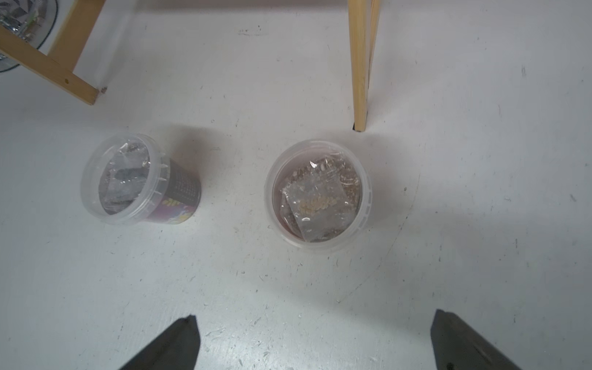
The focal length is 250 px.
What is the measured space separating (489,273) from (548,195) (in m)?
0.074

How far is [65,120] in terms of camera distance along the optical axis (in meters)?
0.311

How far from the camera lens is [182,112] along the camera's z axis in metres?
0.275

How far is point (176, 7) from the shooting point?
1.073ft

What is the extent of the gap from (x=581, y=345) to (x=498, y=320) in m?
0.049

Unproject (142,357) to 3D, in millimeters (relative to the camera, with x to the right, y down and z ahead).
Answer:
(-43, 45, 68)

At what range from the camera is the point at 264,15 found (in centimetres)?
29.1

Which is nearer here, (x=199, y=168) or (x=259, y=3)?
(x=199, y=168)

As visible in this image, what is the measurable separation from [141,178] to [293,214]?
4.87 inches

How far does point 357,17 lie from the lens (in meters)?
0.123

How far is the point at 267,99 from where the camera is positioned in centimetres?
25.8

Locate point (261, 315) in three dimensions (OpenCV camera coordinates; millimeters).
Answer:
(-28, 100, 201)

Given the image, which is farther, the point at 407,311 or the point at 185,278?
the point at 185,278

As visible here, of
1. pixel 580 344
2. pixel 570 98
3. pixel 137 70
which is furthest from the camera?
pixel 137 70

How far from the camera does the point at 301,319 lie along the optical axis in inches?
7.62

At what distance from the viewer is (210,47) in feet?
0.967

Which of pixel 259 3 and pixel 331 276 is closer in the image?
pixel 331 276

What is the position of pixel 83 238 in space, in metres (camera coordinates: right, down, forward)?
(-0.221, 0.052, 0.258)

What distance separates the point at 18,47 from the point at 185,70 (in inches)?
5.93

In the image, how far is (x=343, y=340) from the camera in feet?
0.602

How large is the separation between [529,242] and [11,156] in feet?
1.800

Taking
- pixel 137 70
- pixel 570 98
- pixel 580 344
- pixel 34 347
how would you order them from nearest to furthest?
pixel 580 344, pixel 570 98, pixel 34 347, pixel 137 70

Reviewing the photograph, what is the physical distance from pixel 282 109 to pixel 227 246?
0.136m
